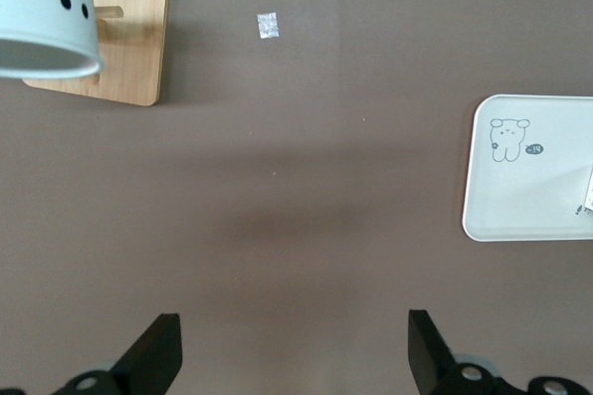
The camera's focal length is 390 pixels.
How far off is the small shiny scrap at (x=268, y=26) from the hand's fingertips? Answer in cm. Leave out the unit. 41.4
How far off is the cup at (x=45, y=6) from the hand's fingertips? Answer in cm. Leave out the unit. 22.1
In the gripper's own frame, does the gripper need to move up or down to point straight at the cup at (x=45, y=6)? up
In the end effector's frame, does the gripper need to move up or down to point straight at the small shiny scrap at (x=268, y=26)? up
